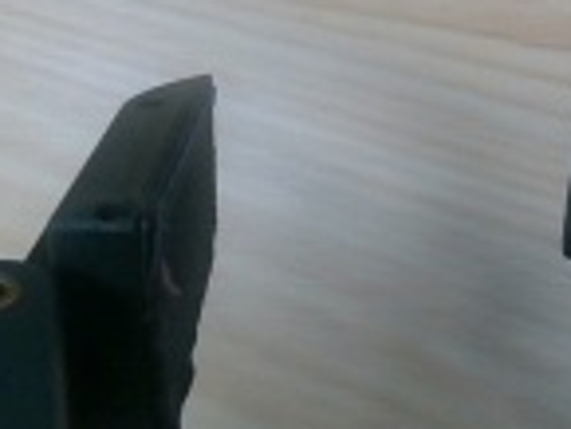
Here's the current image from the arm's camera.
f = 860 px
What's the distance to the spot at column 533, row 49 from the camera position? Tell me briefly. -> The spot at column 533, row 49 sits about 167 mm away.
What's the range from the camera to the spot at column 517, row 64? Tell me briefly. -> It's roughly 166 mm from the lens.
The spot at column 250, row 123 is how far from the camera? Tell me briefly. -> Somewhere near 166 mm.
